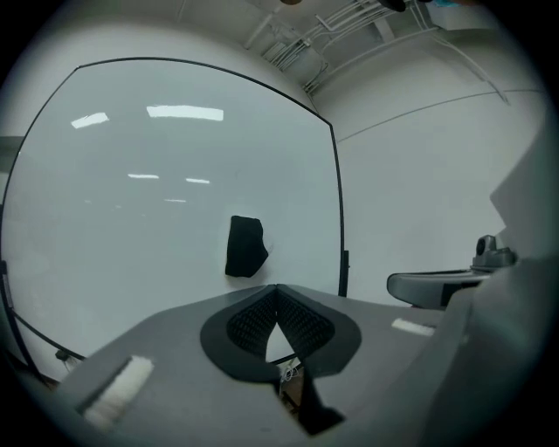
What is the maximum extent of the eraser, in cm? Tell me briefly. -> Roughly 10.5cm.
The eraser — how wide is it in reality, in cm? Tell me briefly. -> Somewhere near 7.1cm.
For this image, determine the depth of the eraser. I need it in cm. Answer in a sentence. -> It's about 22.7cm away.
